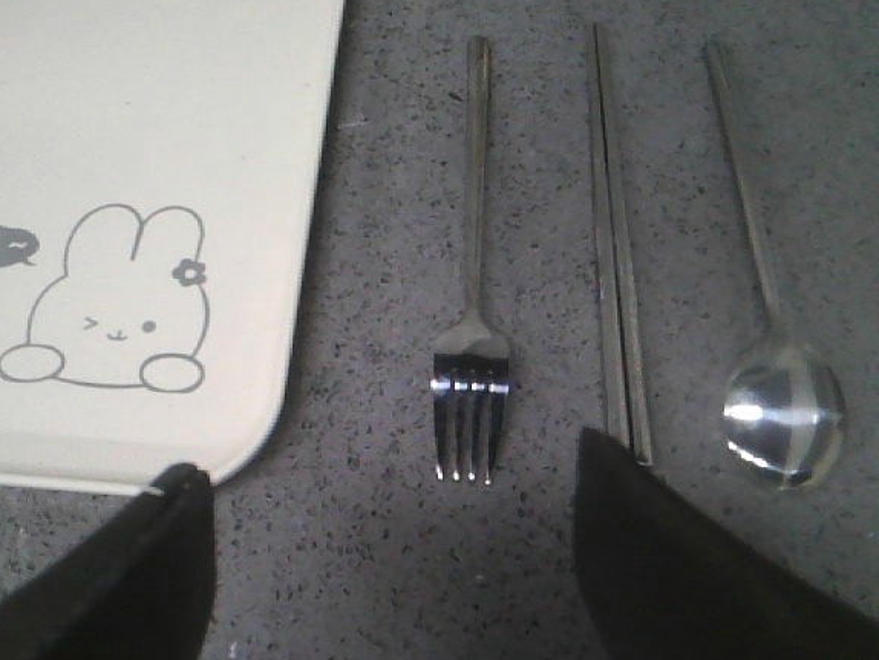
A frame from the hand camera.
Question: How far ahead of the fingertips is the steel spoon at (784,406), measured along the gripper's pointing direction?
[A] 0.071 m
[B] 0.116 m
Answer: B

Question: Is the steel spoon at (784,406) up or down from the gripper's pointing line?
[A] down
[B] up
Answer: A

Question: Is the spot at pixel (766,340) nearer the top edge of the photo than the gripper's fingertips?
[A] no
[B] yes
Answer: B

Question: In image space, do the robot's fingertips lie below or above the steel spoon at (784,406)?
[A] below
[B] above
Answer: A

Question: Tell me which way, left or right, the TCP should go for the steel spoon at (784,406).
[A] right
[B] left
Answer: A

